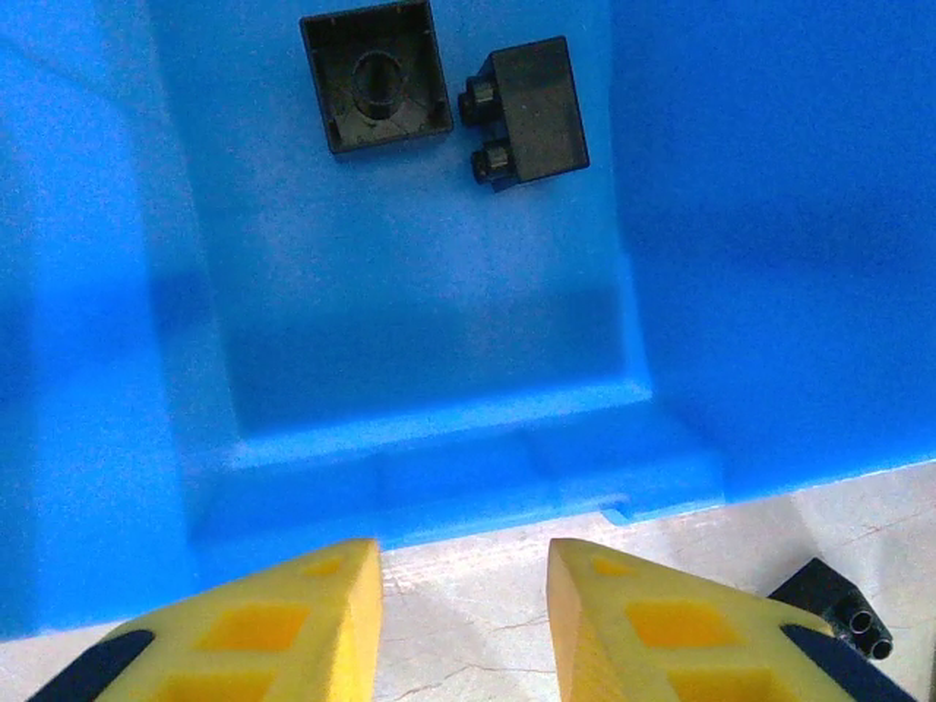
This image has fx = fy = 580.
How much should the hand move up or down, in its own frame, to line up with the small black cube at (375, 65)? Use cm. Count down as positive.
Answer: -7.4
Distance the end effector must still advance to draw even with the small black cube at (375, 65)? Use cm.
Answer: 9.1
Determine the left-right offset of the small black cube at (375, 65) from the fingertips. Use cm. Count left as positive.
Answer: +2.2
